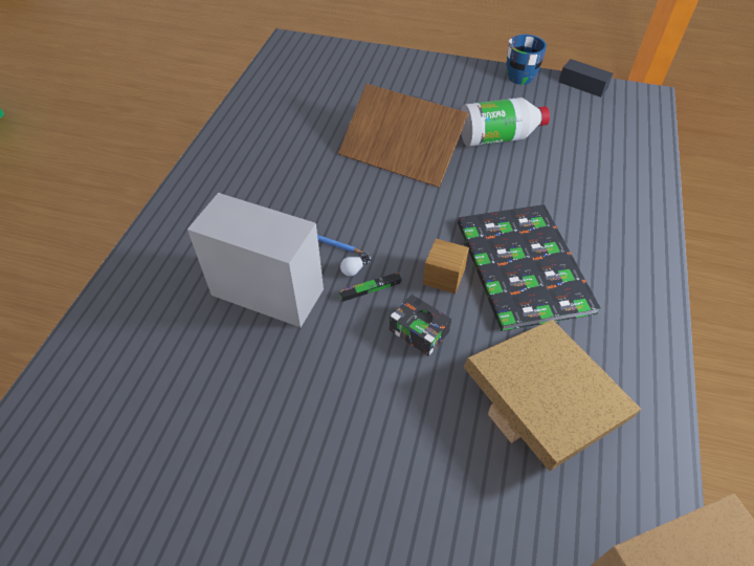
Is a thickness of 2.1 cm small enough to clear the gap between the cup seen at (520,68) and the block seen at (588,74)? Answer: yes
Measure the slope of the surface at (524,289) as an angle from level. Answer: 0 deg
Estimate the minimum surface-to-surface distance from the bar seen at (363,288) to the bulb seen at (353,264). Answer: 1.8 cm
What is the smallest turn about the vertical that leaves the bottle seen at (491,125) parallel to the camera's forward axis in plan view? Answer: 79 deg
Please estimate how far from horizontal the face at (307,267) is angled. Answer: 90 deg
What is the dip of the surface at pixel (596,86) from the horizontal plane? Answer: 90 deg
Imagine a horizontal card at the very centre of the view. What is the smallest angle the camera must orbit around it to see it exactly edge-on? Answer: 52 deg
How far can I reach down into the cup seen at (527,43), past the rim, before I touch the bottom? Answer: 6.4 cm
